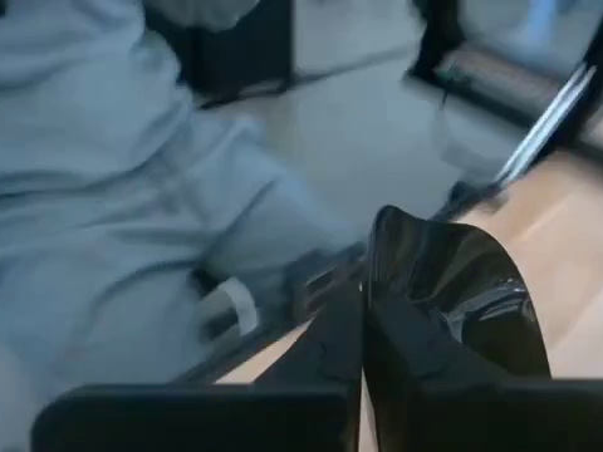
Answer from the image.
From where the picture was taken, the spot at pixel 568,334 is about 0.332 m away.
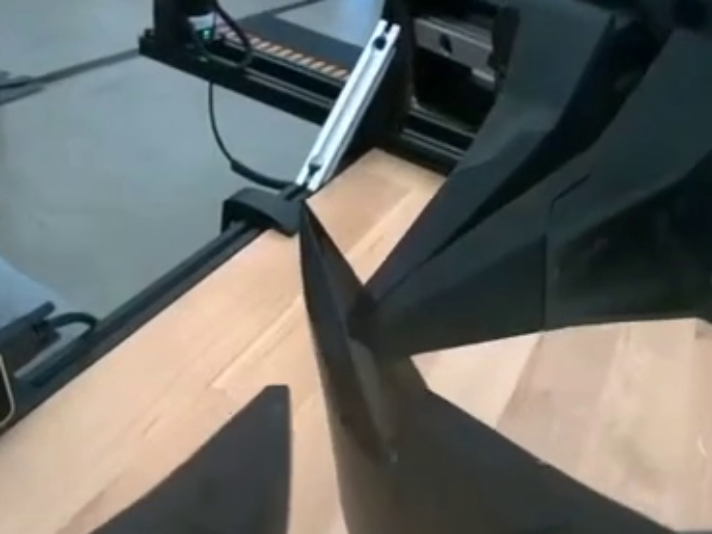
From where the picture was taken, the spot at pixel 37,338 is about 0.287 m away.
